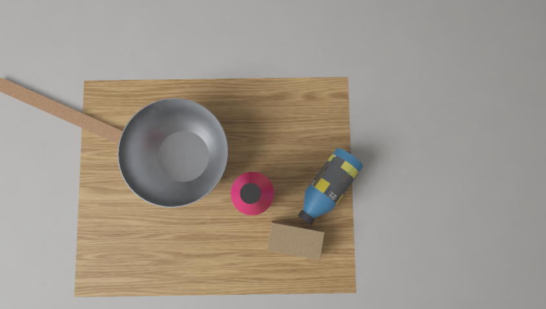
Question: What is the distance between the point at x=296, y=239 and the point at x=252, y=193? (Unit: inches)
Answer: 6.7 inches

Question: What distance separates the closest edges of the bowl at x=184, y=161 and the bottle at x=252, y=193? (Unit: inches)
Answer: 1.1 inches

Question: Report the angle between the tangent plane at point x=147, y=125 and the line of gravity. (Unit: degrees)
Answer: 34 deg

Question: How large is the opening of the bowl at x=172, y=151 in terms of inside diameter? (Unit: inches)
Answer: 7.3 inches

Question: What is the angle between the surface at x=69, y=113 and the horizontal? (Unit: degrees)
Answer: 0 deg

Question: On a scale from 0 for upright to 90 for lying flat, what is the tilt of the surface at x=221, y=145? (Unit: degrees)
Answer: 37 deg

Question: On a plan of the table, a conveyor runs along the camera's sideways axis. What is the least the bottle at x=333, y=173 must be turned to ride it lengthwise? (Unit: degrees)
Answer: 53 deg

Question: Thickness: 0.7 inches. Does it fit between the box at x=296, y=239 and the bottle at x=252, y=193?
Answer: yes

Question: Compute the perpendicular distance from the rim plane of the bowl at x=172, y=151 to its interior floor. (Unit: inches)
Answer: 2.8 inches

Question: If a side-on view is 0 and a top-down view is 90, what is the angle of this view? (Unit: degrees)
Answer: 84 deg

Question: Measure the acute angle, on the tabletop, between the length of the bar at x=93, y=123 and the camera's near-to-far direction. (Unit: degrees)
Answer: 67 deg

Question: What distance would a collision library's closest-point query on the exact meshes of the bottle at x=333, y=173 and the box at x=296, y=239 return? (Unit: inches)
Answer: 0.3 inches

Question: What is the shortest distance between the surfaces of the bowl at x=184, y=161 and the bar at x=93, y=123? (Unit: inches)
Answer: 1.6 inches

